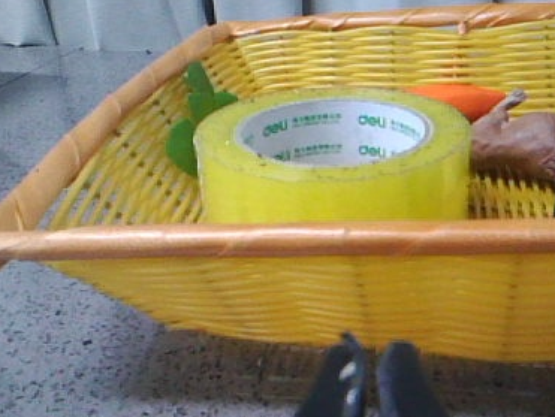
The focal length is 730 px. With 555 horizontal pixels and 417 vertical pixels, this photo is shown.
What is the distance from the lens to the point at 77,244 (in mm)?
209

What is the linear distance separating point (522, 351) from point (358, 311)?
0.055 metres

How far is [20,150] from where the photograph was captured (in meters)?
0.467

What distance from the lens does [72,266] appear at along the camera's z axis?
223 mm

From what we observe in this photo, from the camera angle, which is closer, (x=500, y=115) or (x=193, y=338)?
(x=193, y=338)

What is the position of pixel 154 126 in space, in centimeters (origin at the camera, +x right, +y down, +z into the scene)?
(-5.5, -3.8, 34.2)

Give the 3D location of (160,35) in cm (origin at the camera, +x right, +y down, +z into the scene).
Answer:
(-10.1, -15.3, 66.0)

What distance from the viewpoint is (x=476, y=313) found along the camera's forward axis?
21.1 cm

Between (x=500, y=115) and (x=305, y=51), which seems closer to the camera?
(x=500, y=115)

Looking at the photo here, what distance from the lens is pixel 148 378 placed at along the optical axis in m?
0.258

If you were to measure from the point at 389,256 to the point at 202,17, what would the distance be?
49.5cm

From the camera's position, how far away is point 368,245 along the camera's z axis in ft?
0.620

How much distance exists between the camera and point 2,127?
1.660 ft

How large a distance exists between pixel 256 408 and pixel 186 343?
46 millimetres

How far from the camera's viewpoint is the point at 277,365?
10.09 inches

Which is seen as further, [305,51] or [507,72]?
[305,51]

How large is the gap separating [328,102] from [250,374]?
5.38 inches

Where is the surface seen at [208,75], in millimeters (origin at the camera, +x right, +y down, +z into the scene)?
(-38, -74, 411)

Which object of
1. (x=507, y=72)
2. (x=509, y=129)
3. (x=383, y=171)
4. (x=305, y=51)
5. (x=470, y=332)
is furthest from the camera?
(x=305, y=51)

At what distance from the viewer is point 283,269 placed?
0.678 ft

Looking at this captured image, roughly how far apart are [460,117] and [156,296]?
14.5 cm

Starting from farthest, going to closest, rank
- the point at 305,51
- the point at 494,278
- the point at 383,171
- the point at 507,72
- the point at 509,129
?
the point at 305,51
the point at 507,72
the point at 509,129
the point at 383,171
the point at 494,278

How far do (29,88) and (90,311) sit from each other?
13.16 inches
